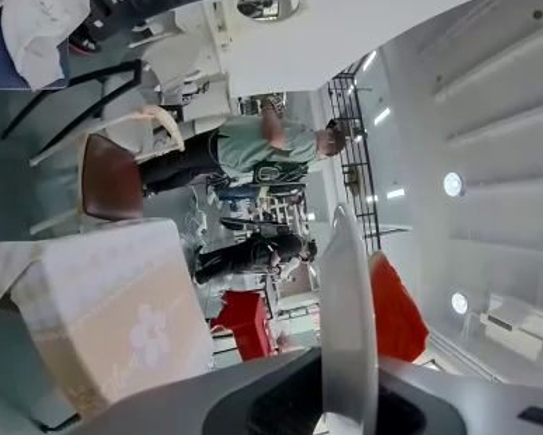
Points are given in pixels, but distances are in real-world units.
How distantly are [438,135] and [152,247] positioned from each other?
22.070 feet

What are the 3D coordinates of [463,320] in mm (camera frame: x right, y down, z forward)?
(4799, 2632, 3547)

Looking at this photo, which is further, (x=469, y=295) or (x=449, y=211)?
(x=449, y=211)

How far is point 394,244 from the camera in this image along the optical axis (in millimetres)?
5044

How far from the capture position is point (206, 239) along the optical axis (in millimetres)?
2974

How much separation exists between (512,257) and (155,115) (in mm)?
5836

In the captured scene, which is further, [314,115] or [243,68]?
[314,115]

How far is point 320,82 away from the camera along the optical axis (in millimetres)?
3047

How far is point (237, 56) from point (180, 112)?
1.670 meters

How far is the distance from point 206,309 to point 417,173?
233.60 inches

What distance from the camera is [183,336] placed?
27.89 inches

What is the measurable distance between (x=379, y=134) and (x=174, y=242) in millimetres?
6632

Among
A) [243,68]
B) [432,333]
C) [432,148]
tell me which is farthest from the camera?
[432,148]

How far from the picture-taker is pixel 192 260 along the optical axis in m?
2.424

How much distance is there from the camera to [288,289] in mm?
6959

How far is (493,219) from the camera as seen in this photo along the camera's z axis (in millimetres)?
3092

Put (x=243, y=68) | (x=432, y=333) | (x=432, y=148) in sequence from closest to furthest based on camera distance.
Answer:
(x=243, y=68) < (x=432, y=333) < (x=432, y=148)

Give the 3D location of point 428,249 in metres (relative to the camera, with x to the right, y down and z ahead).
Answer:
(4.384, 0.837, 4.819)

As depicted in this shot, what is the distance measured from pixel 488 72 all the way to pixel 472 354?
656.7 cm

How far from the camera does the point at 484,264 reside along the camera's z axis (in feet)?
10.652

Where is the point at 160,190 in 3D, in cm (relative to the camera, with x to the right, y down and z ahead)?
(-93.0, -23.5, 176.4)

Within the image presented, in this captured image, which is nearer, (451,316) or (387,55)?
(451,316)

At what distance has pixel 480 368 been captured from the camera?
2.299 metres
